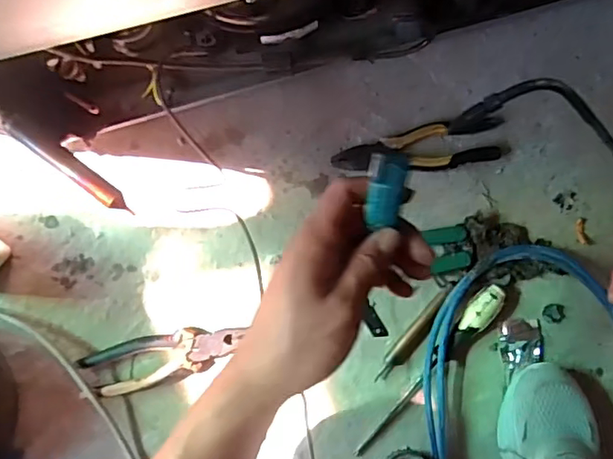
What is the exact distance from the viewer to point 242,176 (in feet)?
2.097

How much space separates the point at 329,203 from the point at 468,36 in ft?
1.370

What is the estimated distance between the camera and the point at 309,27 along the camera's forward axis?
55.7 centimetres

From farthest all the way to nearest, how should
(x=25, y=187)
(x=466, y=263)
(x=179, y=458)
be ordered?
(x=25, y=187)
(x=466, y=263)
(x=179, y=458)

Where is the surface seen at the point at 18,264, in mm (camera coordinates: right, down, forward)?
(-312, 40, 653)

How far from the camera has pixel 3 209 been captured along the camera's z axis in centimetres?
66.9

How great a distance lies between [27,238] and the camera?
0.652m

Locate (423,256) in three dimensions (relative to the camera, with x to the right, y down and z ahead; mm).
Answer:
(77, 18, 346)

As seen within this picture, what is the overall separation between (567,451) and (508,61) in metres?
0.457

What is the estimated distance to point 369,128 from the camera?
2.104 feet

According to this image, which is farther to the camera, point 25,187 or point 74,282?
point 25,187

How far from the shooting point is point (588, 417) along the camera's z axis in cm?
58.2

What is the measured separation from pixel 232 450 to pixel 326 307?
95 mm

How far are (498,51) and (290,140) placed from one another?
27.3 centimetres

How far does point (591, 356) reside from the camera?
0.634m

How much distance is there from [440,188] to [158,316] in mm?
357

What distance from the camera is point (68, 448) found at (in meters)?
0.638

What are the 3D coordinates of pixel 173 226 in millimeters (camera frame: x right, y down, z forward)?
(-146, -3, 644)

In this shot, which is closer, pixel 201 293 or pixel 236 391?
pixel 236 391

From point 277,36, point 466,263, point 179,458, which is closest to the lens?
point 179,458

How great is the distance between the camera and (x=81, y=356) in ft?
2.125

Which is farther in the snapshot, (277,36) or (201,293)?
(201,293)

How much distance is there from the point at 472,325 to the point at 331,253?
1.129 ft
